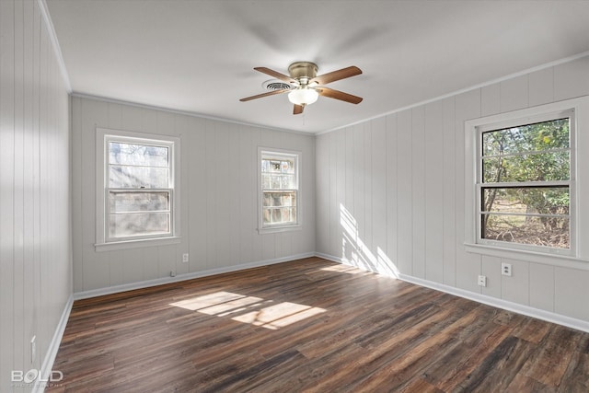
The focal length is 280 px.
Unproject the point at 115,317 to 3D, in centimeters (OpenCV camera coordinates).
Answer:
(-192, 130, 302)

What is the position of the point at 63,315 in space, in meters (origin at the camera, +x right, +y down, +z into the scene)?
(-2.34, 1.20, 2.85)

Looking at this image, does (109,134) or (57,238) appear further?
(109,134)

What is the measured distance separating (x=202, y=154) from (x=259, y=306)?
8.45ft

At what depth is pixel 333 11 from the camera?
202 centimetres

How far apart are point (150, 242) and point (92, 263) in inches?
28.0

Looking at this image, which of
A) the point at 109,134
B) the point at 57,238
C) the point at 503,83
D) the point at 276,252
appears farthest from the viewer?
the point at 276,252

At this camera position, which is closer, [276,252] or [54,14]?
[54,14]

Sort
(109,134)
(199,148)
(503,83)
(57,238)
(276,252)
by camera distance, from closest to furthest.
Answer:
(57,238) → (503,83) → (109,134) → (199,148) → (276,252)

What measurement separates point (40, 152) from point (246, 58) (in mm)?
1791

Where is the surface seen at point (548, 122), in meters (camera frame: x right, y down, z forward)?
(2.68, -0.77, 2.96)

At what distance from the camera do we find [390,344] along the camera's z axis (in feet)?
8.08

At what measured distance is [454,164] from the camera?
3633 millimetres

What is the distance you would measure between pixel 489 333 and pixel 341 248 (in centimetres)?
289

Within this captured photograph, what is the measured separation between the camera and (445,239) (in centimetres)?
373

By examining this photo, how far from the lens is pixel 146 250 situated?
4.05 m

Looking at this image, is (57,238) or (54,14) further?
(57,238)

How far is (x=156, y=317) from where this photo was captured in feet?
9.97

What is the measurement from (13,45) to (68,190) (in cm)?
242

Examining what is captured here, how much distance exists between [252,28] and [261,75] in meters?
0.85

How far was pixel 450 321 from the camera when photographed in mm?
2881

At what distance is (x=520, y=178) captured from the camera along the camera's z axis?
3.17m

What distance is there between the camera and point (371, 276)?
14.6 ft
